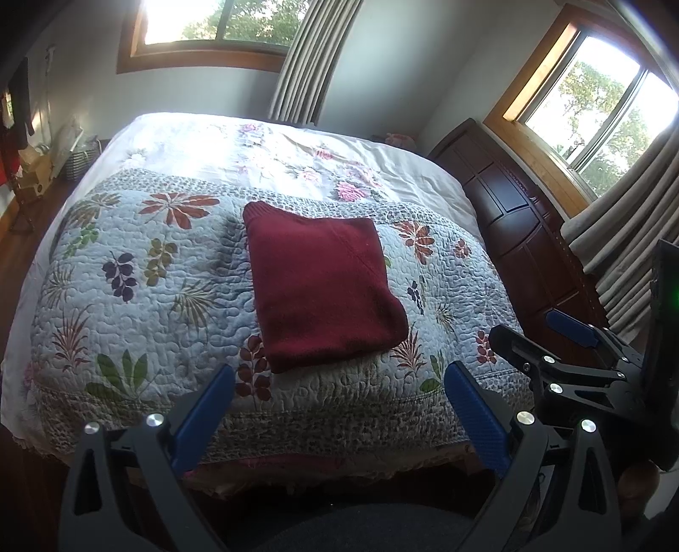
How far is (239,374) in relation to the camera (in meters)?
0.47

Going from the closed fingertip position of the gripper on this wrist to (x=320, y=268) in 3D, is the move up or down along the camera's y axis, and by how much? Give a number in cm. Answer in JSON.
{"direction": "up", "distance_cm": 7.8}

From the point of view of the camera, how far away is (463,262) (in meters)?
0.97

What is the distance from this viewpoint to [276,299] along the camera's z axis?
1.592 feet

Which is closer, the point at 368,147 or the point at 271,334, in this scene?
the point at 271,334

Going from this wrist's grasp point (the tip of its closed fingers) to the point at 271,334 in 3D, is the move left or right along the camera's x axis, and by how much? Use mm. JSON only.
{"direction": "left", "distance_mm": 121}

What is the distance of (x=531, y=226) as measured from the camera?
1.27 metres

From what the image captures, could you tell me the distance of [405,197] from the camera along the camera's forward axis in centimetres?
144.8

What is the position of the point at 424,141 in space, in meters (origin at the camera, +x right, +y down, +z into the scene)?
(0.969, -1.645, 2.444)

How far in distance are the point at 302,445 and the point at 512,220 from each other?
1.72m

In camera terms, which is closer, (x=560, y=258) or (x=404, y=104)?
(x=560, y=258)

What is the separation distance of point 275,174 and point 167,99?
1772 mm

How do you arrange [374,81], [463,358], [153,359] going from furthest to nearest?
[374,81], [463,358], [153,359]

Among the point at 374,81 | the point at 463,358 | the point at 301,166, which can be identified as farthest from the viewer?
the point at 374,81

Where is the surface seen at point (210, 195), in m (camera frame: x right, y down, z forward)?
(-0.373, -0.275, 0.662)

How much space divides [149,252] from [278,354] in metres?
0.40

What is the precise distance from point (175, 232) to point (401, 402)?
71.5 cm

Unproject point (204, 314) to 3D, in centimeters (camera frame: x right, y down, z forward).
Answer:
(-28.3, 5.2, 50.2)

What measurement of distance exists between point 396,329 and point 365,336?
0.263 ft

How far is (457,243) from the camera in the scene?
3.292 feet

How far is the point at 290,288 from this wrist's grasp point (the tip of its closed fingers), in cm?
38.3

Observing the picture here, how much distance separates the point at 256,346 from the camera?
502mm

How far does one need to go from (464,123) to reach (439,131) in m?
0.49

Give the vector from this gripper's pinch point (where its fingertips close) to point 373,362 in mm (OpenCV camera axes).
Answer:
(81, 131, 442)

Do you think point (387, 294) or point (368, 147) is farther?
point (368, 147)

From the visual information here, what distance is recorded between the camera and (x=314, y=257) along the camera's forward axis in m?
0.55

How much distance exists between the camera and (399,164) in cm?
163.3
